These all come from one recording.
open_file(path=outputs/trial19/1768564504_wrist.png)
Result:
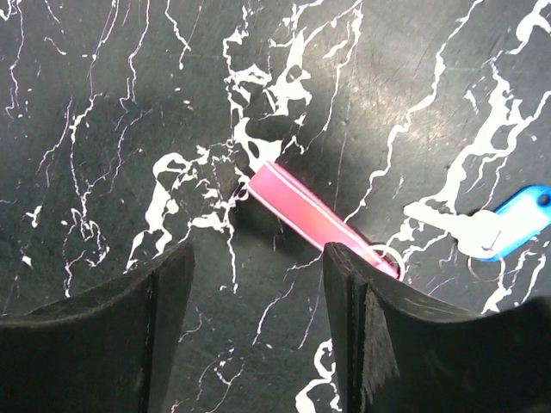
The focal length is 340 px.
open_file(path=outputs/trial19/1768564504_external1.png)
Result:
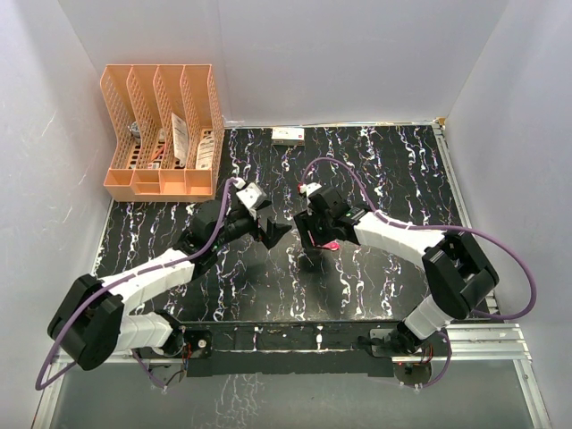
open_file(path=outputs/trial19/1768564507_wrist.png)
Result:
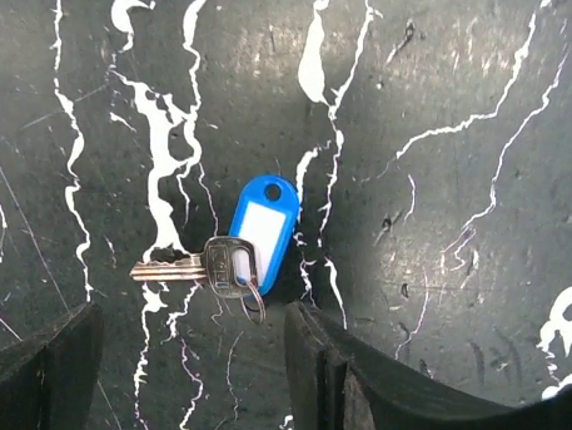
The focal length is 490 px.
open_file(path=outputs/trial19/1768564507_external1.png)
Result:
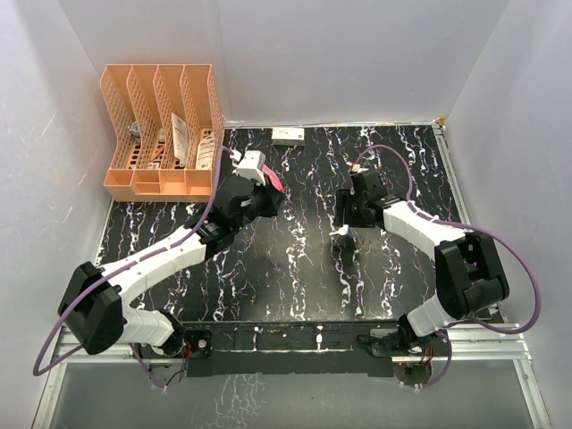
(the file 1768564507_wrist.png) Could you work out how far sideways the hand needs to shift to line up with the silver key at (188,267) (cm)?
In the left-right direction, the silver key at (188,267) is displaced from the claw by 0.4 cm to the left.

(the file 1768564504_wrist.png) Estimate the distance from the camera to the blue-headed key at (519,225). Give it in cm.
The distance between the lens and the blue-headed key at (519,225) is 17.1 cm.

